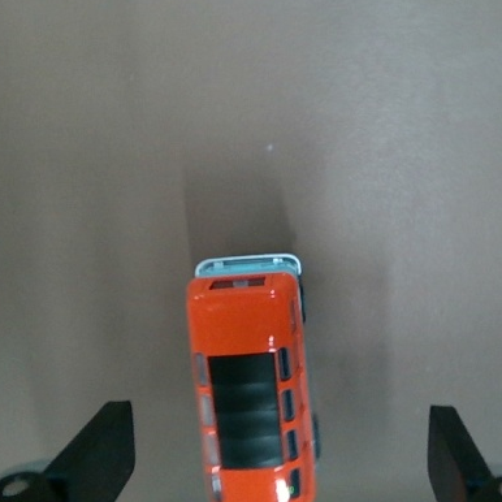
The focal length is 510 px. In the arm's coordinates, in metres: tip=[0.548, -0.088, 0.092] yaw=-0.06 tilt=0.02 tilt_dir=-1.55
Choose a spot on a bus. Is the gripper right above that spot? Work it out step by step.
Bus: at (254, 398)
Where the gripper would land: (290, 373)
Error right in the image ≈ -0.014 m
Error up in the image ≈ -0.009 m
Image right, in the arm's axes = (cos(yaw), sin(yaw)) = (cos(-0.06), sin(-0.06)) = (0.998, -0.060)
Image up, in the arm's axes = (-sin(yaw), cos(yaw)) = (0.060, 0.998)
Move = error right · image right + error up · image up = -0.014 · (0.998, -0.060) + (-0.009) · (0.060, 0.998) = (-0.015, -0.008) m
Goal = tip + move = (0.548, -0.088) + (-0.015, -0.008) = (0.533, -0.096) m
Distance to move = √((-0.015)² + (-0.008)²) = 0.017 m
Lined up (within 0.02 m)? 0.017 < 0.02, so yes
